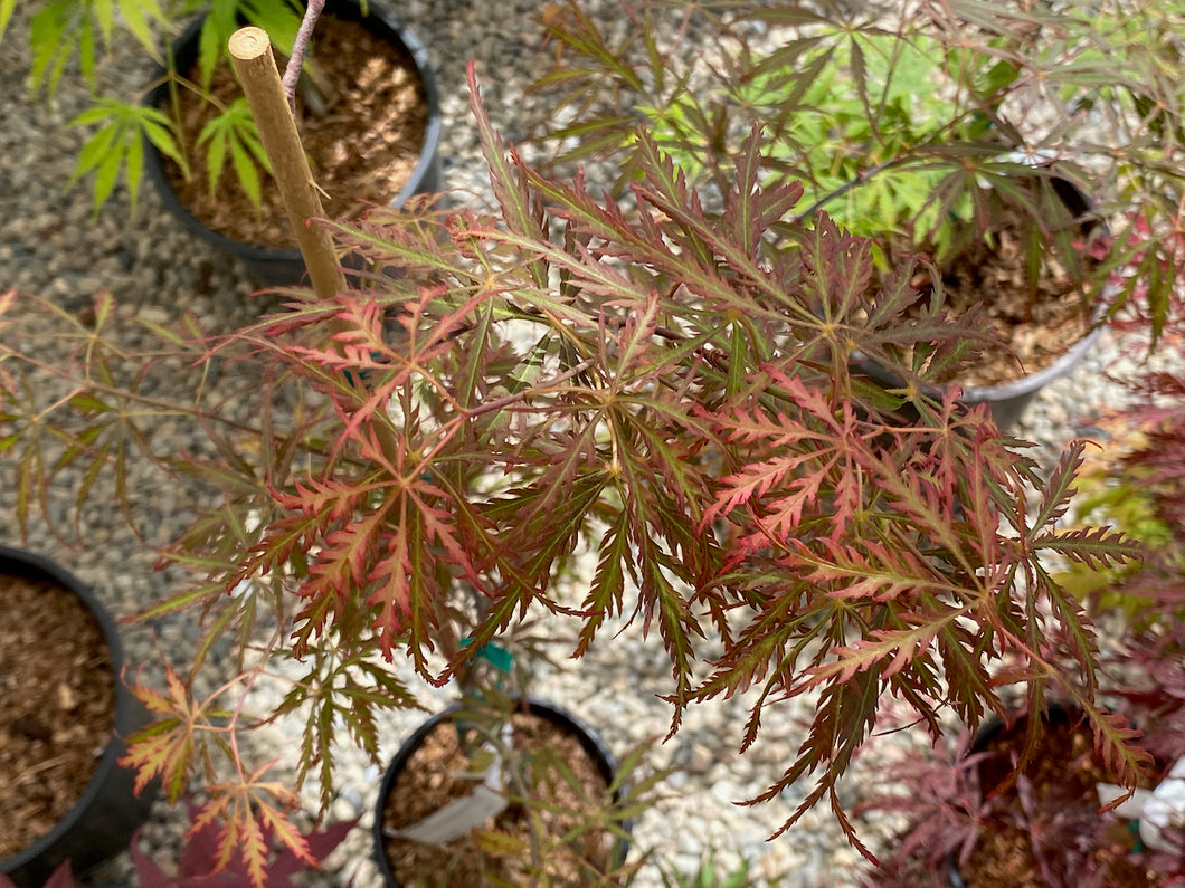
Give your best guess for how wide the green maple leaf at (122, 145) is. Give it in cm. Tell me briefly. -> Probably around 7.4 cm.
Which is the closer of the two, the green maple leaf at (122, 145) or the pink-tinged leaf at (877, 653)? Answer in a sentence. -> It looks like the pink-tinged leaf is nearer.
